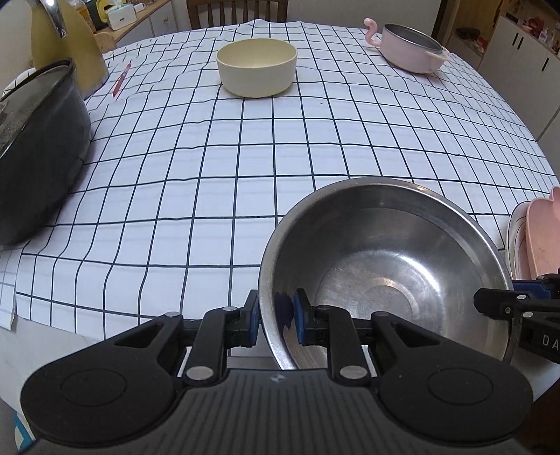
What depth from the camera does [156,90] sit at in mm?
332

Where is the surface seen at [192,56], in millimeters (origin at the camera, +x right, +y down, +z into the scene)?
(-156, -328, 386)

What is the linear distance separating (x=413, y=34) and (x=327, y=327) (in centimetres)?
58.0

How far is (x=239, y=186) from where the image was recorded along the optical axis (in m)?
0.24

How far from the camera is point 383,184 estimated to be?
0.18 metres

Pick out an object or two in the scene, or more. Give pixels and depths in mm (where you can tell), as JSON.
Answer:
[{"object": "yellow kettle", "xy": [66, 42]}, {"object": "cream bowl", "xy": [257, 71], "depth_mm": 266}, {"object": "large steel bowl", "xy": [385, 265], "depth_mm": 194}, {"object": "checked tablecloth", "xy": [244, 168], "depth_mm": 256}, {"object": "red pen", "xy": [120, 79], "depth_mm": 366}, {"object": "black lidded pot", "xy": [38, 147]}]

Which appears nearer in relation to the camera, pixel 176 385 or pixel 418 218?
pixel 176 385

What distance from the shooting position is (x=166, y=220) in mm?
227

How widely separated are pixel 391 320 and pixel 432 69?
48.8 cm

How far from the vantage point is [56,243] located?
0.701 feet

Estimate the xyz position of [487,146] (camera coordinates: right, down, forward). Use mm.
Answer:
(333, -137, 295)

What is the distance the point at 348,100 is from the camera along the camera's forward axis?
1.036 ft

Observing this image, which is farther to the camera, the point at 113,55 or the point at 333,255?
the point at 113,55

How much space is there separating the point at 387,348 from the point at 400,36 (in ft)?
1.87

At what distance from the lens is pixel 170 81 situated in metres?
0.34

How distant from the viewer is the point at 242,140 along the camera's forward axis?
0.28 meters

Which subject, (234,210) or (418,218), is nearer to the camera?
(418,218)

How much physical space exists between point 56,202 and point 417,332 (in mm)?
344
